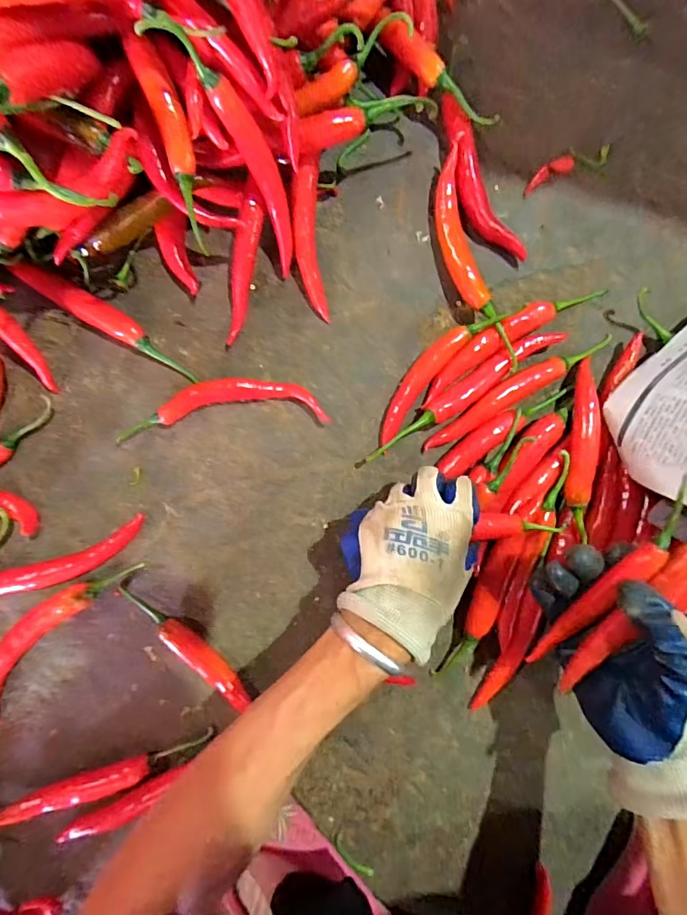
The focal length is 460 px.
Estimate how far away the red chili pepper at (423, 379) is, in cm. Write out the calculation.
Opposite edges: (492, 319), (379, 446)
True span ≈ 14.0 cm
Apparent span = sqrt((492 - 379)^2 + (446 - 319)^2) = 170 px
Distance from the camera = focal length * true span / apparent span = 460 * 14.0 / 170 = 37.9 cm
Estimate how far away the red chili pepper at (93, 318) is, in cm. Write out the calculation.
Opposite edges: (10, 272), (187, 371)
True span ≈ 15.8 cm
Apparent span = sqrt((187 - 10)^2 + (371 - 272)^2) = 203 px
Distance from the camera = focal length * true span / apparent span = 460 * 15.8 / 203 = 35.8 cm
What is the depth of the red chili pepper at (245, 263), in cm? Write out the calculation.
Opposite edges: (257, 189), (226, 346)
True span ≈ 12.4 cm
Apparent span = sqrt((257 - 226)^2 + (346 - 189)^2) = 160 px
Distance from the camera = focal length * true span / apparent span = 460 * 12.4 / 160 = 35.6 cm
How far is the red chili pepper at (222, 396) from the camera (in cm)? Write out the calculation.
Opposite edges: (118, 438), (329, 418)
True span ≈ 16.9 cm
Apparent span = sqrt((329 - 118)^2 + (438 - 418)^2) = 212 px
Distance from the camera = focal length * true span / apparent span = 460 * 16.9 / 212 = 36.7 cm
